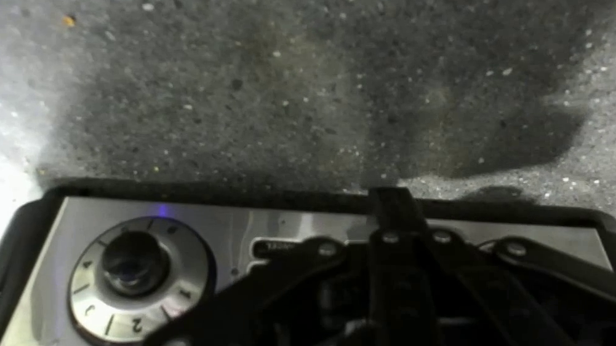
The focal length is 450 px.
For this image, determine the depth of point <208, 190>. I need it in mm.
199 millimeters
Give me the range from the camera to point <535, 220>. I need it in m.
0.204 meters
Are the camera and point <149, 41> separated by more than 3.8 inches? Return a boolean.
True
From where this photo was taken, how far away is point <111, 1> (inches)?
5.0 inches
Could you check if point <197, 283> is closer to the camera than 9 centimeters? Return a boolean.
False
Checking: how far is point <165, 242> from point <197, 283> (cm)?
1.9 centimeters
